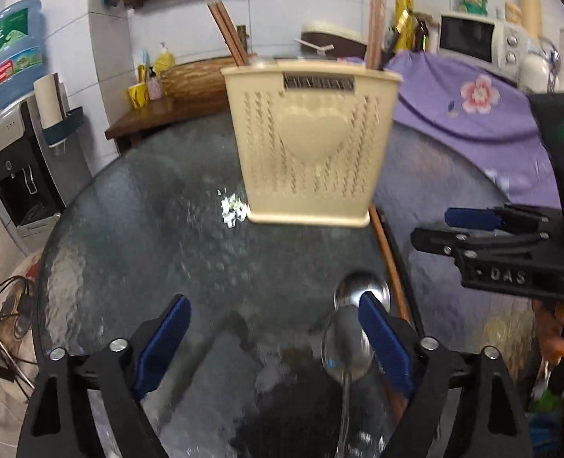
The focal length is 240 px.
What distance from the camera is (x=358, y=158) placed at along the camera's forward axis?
198mm

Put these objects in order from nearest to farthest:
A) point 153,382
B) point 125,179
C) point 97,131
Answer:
point 153,382 → point 125,179 → point 97,131

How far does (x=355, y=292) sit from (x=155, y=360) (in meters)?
0.14

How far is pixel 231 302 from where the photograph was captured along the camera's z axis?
0.19 m

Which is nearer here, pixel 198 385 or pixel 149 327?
pixel 149 327

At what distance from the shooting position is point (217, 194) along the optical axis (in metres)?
0.30

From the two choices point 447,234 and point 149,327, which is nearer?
point 149,327

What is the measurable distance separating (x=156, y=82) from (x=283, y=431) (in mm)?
1186

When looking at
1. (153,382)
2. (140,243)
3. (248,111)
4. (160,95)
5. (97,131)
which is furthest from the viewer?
(160,95)

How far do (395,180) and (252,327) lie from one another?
0.28m

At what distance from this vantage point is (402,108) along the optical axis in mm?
695

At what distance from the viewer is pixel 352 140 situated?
187mm

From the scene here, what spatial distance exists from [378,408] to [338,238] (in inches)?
6.44

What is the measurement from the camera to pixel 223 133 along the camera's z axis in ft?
1.56

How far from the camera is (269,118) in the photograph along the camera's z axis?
7.06 inches

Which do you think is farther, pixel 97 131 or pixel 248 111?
pixel 97 131

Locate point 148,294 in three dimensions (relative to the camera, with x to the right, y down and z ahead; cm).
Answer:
(-12.3, 6.0, 19.4)

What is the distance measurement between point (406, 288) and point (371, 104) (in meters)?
0.16

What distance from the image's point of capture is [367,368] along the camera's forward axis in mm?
144

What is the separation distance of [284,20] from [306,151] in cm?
116.3

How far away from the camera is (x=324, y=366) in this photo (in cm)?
15.0

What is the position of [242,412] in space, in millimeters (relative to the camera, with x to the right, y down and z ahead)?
(-25, 122, 126)

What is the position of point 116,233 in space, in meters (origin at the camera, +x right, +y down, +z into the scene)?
(-0.208, 0.006, 0.255)
